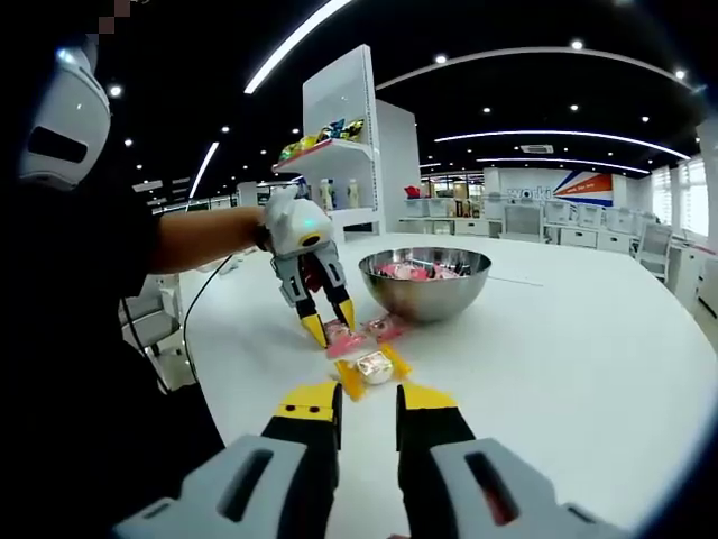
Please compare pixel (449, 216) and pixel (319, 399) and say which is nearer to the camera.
pixel (319, 399)
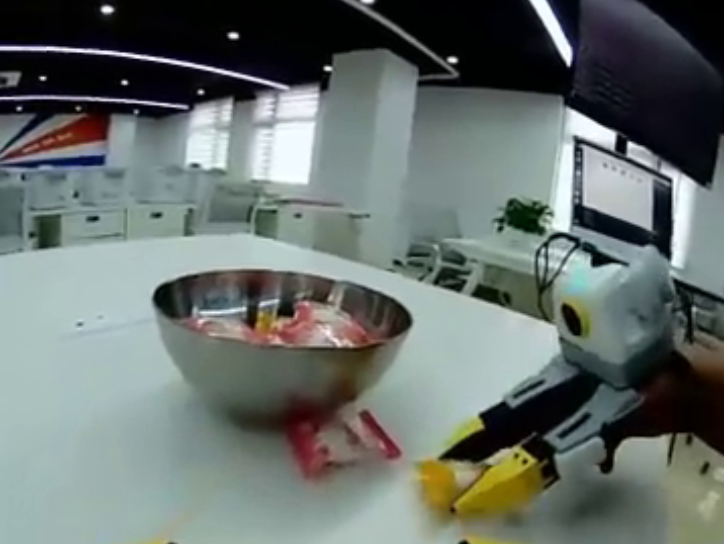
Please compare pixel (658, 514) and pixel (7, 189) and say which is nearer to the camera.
pixel (658, 514)
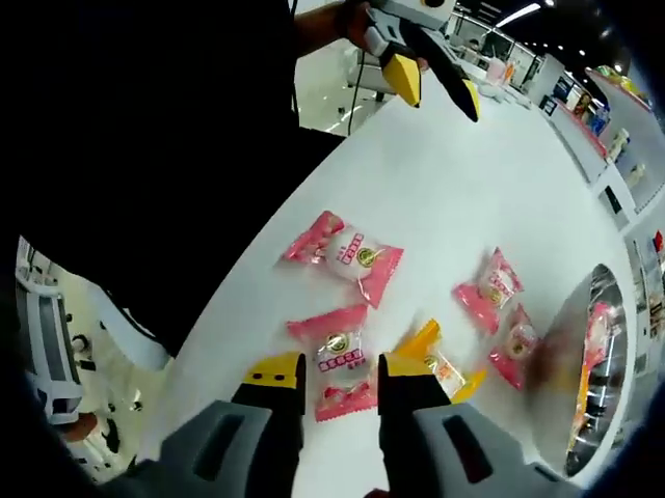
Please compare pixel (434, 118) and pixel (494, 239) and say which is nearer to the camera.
pixel (494, 239)
